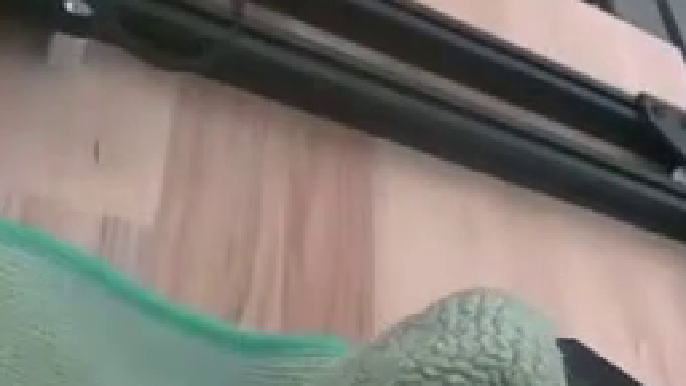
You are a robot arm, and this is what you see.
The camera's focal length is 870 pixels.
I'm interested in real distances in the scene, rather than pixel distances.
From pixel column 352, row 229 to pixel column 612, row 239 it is 14.1 cm.
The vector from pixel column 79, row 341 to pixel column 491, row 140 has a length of 19.7 cm.
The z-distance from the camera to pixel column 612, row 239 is 39.4 cm.
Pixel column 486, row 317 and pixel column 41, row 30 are 26.4 cm apart.
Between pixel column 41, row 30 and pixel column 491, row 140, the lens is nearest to pixel column 41, row 30.
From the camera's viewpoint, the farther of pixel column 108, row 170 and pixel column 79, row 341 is pixel column 108, row 170.
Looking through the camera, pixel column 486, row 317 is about 8.9 cm away.
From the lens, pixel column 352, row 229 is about 32.3 cm away.
